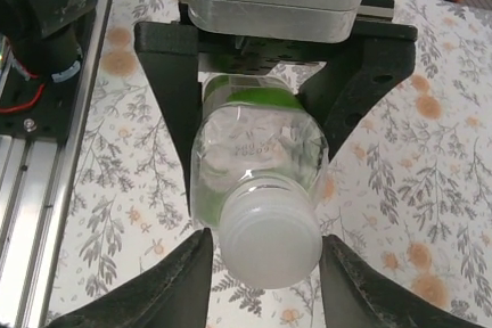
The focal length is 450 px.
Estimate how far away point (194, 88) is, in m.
0.17
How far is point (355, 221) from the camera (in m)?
0.50
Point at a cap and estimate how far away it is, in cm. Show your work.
Position in the image: (268, 239)
Edge pixels: (258, 179), (279, 288)
Apparent span = √((279 - 258)² + (288 - 179)²) = 111 px
Real span ≈ 3.6 cm
Distance = focal length · real span / apparent span = 450 · 3.6 / 111 = 14.6 cm
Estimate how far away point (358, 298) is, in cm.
9.0
